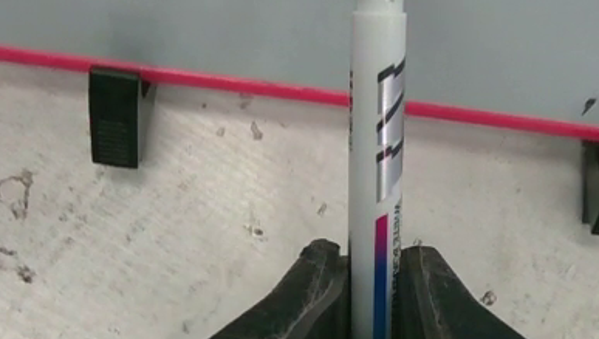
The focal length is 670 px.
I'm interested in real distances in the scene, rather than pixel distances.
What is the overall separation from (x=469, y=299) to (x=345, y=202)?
0.399ft

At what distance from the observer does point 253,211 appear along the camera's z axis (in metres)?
0.219

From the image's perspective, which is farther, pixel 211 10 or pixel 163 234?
pixel 163 234

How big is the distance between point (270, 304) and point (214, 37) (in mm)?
102

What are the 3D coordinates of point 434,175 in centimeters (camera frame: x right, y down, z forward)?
(4.6, 0.2, 22.6)

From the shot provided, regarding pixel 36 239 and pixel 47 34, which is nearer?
pixel 47 34

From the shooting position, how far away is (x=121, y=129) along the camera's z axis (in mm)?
192

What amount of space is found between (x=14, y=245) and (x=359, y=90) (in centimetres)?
13.6

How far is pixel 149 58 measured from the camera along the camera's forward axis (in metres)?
0.194

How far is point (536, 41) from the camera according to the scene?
0.574 feet

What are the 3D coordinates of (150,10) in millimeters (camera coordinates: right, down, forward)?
(-37, -41, 179)

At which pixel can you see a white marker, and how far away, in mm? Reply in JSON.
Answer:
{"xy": [379, 112], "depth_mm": 121}

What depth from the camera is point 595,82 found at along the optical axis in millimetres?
187

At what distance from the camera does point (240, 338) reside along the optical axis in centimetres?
8.9

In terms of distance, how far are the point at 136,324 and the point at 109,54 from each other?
3.19 inches

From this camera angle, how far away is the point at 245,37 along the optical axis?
0.184m

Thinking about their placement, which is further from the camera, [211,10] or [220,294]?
[220,294]

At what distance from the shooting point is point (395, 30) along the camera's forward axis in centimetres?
11.8
